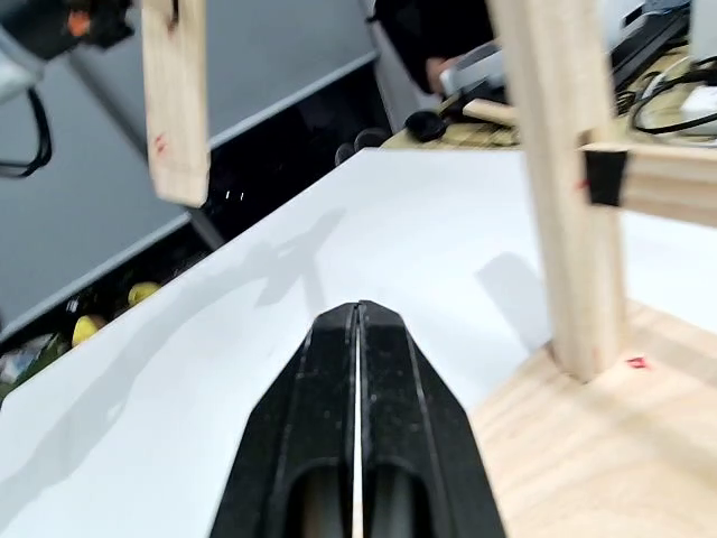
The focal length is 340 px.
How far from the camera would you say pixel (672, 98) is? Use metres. 0.402 metres.
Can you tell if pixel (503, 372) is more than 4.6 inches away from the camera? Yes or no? Yes.
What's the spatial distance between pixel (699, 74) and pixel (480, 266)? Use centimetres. 33.7 centimetres.
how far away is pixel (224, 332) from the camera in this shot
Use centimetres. 38.3 centimetres.
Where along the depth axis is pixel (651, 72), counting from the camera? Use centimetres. 48.1 centimetres.
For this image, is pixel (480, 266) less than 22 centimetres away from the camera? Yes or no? No.
